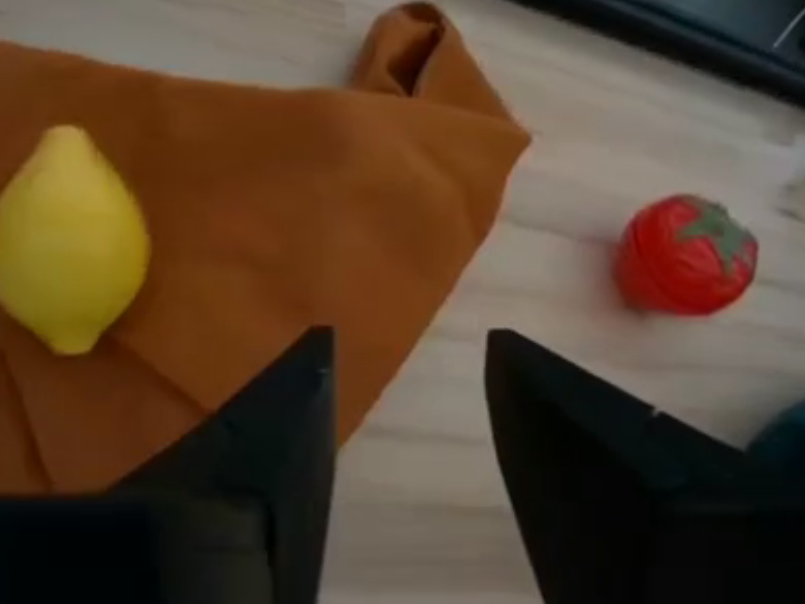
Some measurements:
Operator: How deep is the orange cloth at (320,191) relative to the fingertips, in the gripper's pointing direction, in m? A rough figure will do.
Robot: 0.11
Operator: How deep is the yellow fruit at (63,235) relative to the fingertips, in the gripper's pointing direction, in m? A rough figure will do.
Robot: 0.07
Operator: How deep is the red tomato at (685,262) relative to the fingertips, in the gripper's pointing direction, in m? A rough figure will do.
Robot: 0.16
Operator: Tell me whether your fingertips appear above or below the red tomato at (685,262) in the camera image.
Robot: below
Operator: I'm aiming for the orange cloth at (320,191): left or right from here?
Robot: left
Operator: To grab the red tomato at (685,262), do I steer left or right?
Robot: right
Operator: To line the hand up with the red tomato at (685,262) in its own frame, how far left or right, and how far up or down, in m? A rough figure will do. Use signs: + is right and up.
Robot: (0.13, -0.04)
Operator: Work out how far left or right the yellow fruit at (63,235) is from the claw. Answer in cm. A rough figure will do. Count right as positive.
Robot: -9
